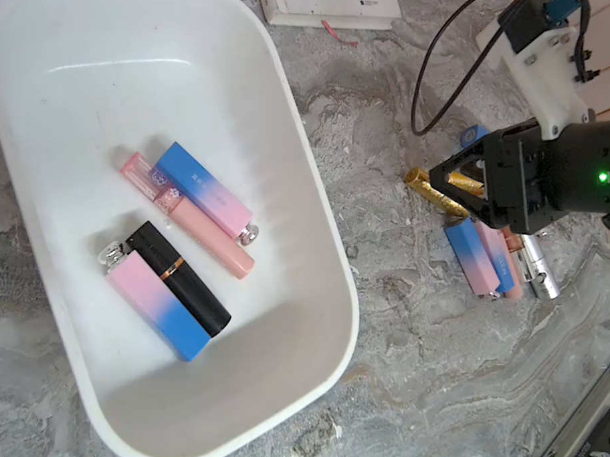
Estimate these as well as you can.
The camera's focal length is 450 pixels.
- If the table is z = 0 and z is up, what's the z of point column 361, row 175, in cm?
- Its height is 0.0 cm.
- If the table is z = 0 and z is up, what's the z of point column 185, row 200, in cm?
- Its height is 1.9 cm.
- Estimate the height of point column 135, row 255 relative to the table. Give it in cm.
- It's 2.5 cm up.
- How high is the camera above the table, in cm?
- It's 29.3 cm up.
